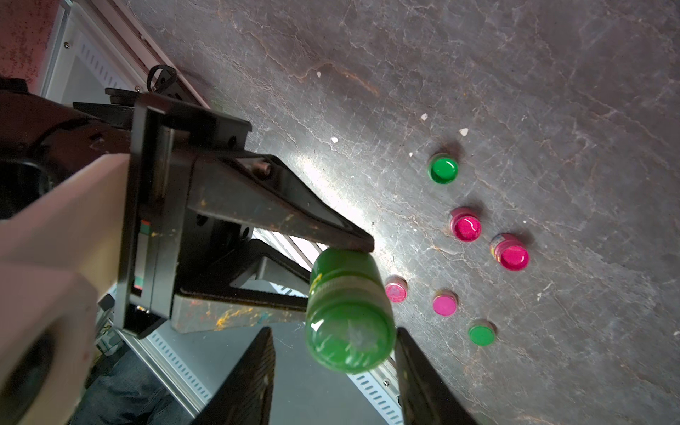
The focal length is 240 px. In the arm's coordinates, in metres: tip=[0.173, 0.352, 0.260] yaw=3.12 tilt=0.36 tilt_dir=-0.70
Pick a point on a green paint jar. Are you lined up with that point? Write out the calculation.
Green paint jar: pixel (342, 271)
Spot straight below the gripper: (337, 344)
Error right in the image ≈ -0.001 m
Error up in the image ≈ 0.026 m
Image right, in the arm's axes = (cos(yaw), sin(yaw)) = (cos(3.12), sin(3.12)) = (-1.000, 0.022)
Image up, in the arm's axes = (-sin(yaw), cos(yaw)) = (-0.022, -1.000)
Move = error right * image right + error up * image up = -0.001 * (-1.000, 0.022) + 0.026 * (-0.022, -1.000) = (0.000, -0.026) m
New position = tip + move = (0.173, 0.352) + (0.000, -0.026) = (0.173, 0.326) m
Distance to move = sqrt(0.000^2 + (-0.026)^2) = 0.026 m
Lined up (within 0.02 m)? 0.026 >= 0.02, so no
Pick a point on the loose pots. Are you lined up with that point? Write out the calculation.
Loose pots: pixel (465, 226)
Spot straight below the gripper: (337, 344)
Error right in the image ≈ 0.093 m
Error up in the image ≈ -0.015 m, ignoring height (the point only appears above the landing spot because of the viewpoint)
Image right, in the arm's axes = (cos(yaw), sin(yaw)) = (cos(3.12), sin(3.12)) = (-1.000, 0.022)
Image up, in the arm's axes = (-sin(yaw), cos(yaw)) = (-0.022, -1.000)
Move = error right * image right + error up * image up = 0.093 * (-1.000, 0.022) + (-0.015) * (-0.022, -1.000) = (-0.093, 0.017) m
New position = tip + move = (0.173, 0.352) + (-0.093, 0.017) = (0.080, 0.369) m
Distance to move = sqrt((-0.093)^2 + 0.017^2) = 0.095 m
Lined up (within 0.02 m)? 0.095 >= 0.02, so no
